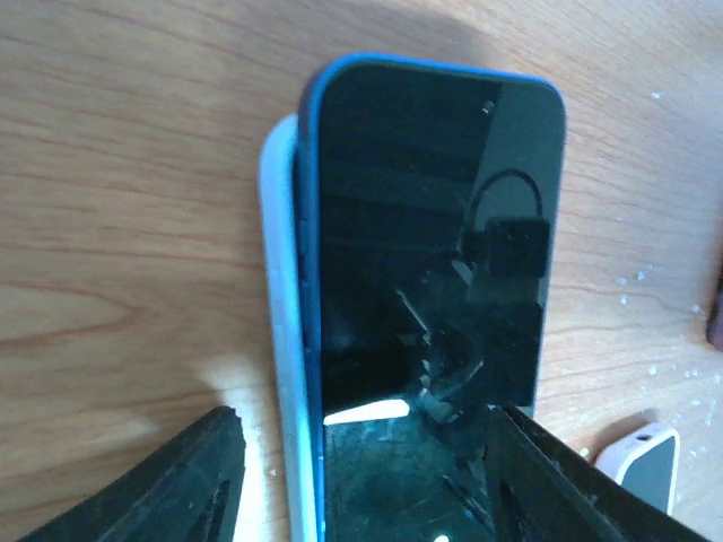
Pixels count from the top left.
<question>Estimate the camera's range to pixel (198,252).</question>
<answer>8.8 centimeters.</answer>
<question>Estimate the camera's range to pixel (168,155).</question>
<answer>8.2 centimeters.</answer>
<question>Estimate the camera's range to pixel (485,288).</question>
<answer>10.8 centimeters.</answer>
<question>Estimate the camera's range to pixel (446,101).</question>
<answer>9.1 centimeters.</answer>
